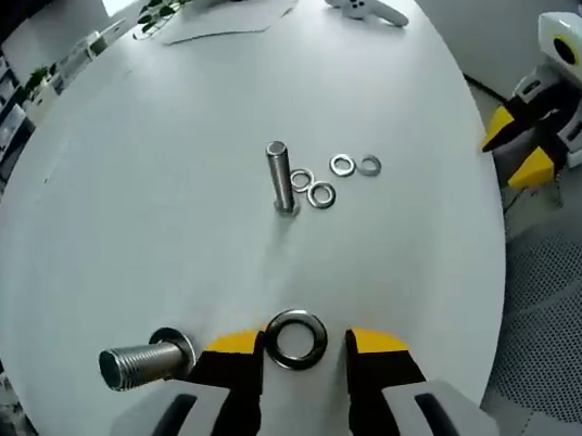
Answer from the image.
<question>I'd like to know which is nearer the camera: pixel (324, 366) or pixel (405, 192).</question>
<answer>pixel (324, 366)</answer>
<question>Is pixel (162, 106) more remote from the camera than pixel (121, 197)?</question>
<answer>yes</answer>
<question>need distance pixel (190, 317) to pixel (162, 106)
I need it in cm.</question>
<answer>around 23.5 cm</answer>
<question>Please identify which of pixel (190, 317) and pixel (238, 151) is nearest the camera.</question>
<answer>pixel (190, 317)</answer>
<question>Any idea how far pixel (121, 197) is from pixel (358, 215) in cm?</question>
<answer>around 20.7 cm</answer>
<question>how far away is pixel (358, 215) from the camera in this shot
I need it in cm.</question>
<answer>around 15.0 cm</answer>
